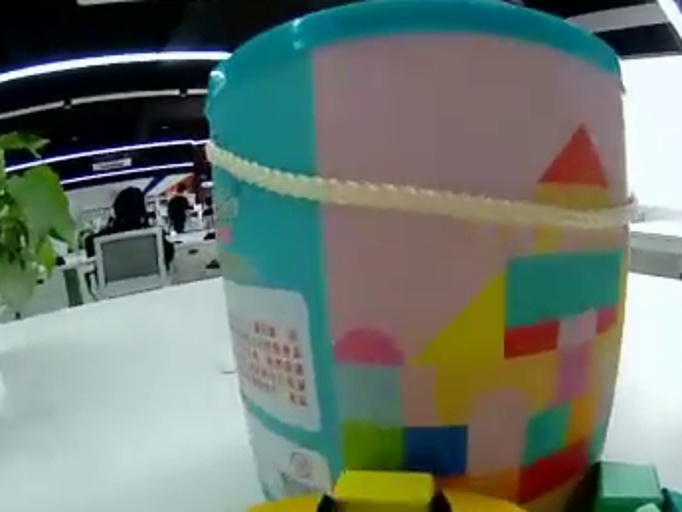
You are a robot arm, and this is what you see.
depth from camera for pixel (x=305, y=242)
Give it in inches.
Roughly 4.8 inches.
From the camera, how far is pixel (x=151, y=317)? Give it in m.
I'd say 0.625 meters.
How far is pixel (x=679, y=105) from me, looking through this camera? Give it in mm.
That's 3185 millimeters.
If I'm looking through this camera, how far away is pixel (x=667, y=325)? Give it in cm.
Roughly 37.2 centimeters.
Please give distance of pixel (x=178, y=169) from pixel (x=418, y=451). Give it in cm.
643.7 centimeters
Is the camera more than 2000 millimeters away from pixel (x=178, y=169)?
Yes.
